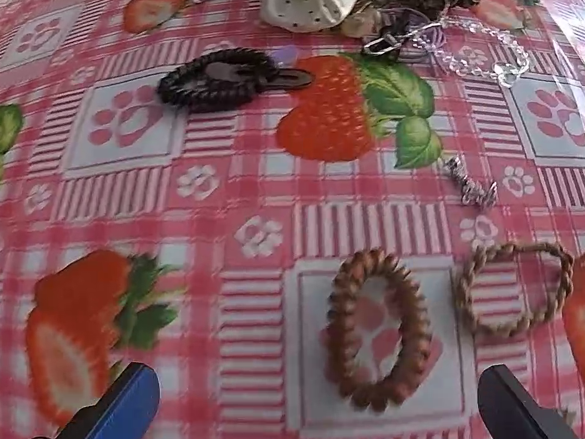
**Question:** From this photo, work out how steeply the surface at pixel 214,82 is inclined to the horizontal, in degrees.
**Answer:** About 7°

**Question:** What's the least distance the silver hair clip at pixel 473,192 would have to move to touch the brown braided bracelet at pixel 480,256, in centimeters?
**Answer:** About 1.9 centimetres

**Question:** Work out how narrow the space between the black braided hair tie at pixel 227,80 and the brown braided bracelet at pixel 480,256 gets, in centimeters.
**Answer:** About 12.6 centimetres

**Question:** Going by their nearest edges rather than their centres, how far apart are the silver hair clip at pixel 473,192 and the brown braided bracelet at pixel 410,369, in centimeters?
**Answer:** About 4.8 centimetres

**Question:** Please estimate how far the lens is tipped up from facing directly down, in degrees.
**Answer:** About 25°

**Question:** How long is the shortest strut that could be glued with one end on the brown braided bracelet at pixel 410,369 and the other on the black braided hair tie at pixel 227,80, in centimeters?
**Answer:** About 9.8 centimetres

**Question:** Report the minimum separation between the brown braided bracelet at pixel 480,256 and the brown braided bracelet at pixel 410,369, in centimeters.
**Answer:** About 1.8 centimetres

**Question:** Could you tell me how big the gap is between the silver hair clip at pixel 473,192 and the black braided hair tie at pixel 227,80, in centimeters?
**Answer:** About 9.4 centimetres

